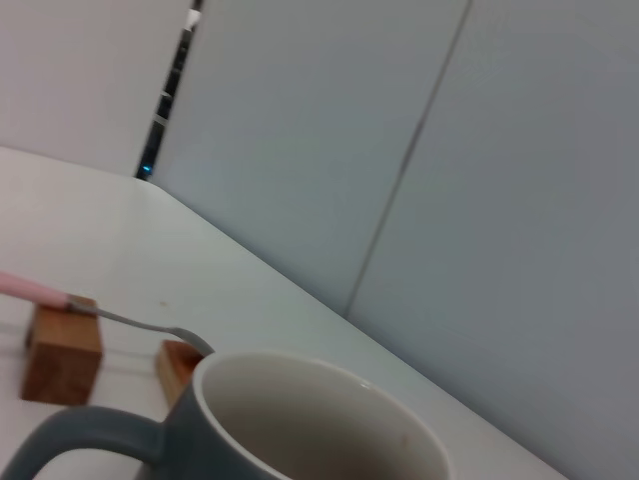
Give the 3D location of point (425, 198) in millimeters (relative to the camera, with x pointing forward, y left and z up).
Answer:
(538, -89, 38)

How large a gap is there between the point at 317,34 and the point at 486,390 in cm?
40.6

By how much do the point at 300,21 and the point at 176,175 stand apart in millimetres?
271

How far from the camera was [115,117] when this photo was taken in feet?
2.568

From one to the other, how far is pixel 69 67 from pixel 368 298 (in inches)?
18.05

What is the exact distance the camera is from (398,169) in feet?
1.842

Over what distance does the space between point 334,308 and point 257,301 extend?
9.4cm

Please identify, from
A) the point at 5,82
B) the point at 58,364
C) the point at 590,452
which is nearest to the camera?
the point at 58,364

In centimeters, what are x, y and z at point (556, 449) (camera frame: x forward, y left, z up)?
(43.9, -16.6, -15.0)

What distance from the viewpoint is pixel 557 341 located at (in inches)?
17.52

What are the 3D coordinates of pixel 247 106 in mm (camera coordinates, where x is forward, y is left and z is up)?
(726, 95, 161)

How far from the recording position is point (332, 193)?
617 mm

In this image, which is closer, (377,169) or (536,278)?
(536,278)

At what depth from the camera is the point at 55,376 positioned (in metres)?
0.277

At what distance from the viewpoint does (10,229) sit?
1.556ft

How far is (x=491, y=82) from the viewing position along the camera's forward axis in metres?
0.505

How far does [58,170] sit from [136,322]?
0.417 m

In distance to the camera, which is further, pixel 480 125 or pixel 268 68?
pixel 268 68

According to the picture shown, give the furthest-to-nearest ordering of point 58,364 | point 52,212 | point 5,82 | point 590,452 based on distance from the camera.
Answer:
point 5,82 > point 52,212 > point 590,452 > point 58,364

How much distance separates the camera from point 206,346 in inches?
13.61

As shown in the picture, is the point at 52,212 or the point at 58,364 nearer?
the point at 58,364

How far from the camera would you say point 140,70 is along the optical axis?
0.777 m

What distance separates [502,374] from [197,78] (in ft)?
1.819
